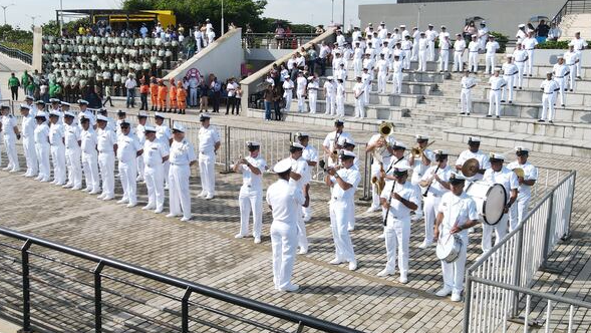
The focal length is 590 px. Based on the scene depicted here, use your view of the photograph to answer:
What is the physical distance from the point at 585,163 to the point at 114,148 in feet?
43.1

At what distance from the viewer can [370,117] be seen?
80.1 feet

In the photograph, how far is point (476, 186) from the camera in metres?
7.77

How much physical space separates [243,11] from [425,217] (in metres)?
42.9

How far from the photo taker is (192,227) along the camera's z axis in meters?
10.8

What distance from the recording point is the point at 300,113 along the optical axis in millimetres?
26066

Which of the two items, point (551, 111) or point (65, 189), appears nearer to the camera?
point (65, 189)

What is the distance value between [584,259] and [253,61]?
91.7 ft

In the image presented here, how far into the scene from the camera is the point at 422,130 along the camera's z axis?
22.5 meters

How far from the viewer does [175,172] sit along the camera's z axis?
1110 cm

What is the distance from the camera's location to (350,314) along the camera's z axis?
722 cm

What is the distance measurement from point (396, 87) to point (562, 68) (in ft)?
22.3

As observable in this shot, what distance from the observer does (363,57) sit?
27288 mm

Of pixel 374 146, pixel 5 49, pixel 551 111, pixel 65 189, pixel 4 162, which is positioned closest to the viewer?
pixel 374 146

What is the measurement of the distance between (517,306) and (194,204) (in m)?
7.13

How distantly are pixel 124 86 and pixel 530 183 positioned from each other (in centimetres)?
2660

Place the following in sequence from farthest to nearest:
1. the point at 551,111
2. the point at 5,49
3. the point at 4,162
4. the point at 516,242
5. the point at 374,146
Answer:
the point at 5,49 → the point at 551,111 → the point at 4,162 → the point at 374,146 → the point at 516,242

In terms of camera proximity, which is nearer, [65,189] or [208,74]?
[65,189]

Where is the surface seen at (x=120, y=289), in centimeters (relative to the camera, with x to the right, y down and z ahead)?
(-235, 165, 795)

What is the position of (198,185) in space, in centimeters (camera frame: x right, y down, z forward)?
(-232, 44, 1411)

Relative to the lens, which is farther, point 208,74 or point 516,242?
point 208,74

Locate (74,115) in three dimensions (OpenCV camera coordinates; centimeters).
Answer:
(-533, -122, 1414)

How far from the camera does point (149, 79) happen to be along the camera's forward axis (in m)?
31.6
